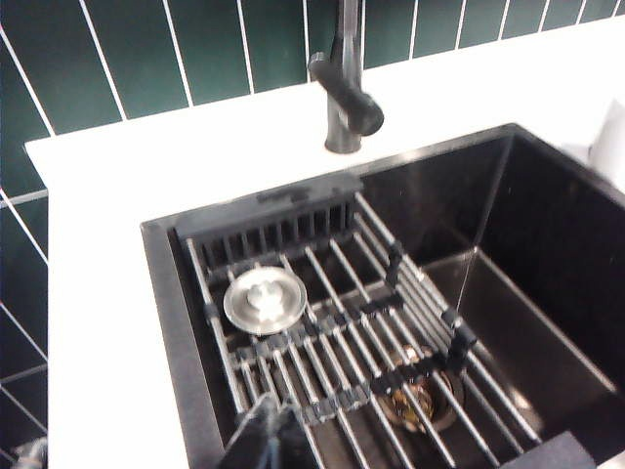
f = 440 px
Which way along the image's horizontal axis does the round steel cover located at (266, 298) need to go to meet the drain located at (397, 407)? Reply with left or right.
right
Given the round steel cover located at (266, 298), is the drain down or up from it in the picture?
down
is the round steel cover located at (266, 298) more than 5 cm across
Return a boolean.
true
